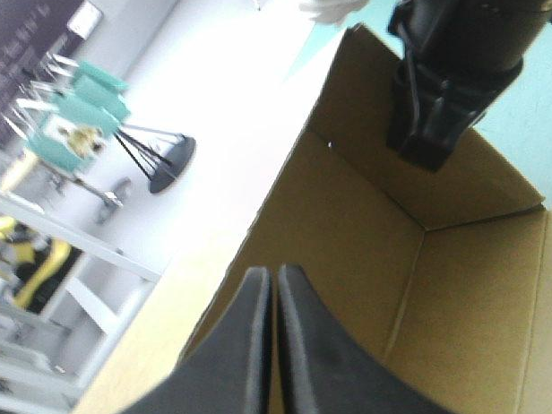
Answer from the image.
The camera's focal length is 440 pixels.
The distance from the camera to the spot at (1, 125) is 414 centimeters.
The camera sees the spot at (179, 179) at a depth of 294 centimeters.
From the camera, the spot at (392, 262) is more distant than the spot at (306, 285) by 26 centimeters.
The z-distance from the camera to the spot at (150, 56) is 494 centimeters.
Of the spot at (110, 34) and the spot at (529, 147), the lower depth value goes to the spot at (529, 147).
Measured in 3D, the distance from the spot at (150, 56) to the spot at (392, 262) is 513 centimeters.
Between the spot at (110, 34) and the spot at (306, 285), the distance is 500 centimeters.
